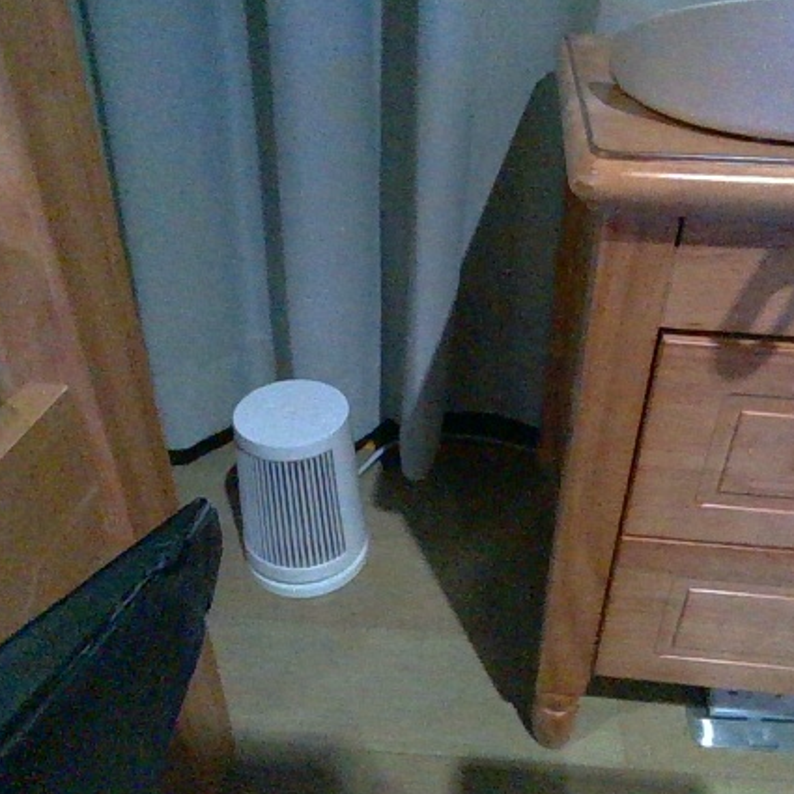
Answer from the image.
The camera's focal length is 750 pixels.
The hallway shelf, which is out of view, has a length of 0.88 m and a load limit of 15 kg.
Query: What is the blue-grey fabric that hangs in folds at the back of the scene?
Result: It is a curtain.
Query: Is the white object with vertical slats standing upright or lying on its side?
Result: Standing upright
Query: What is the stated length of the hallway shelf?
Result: The stated length of the hallway shelf is 0.88 m.
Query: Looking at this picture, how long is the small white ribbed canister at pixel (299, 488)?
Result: 226 millimetres
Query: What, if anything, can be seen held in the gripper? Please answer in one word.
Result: Nothing
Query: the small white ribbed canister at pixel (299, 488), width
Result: 122 millimetres
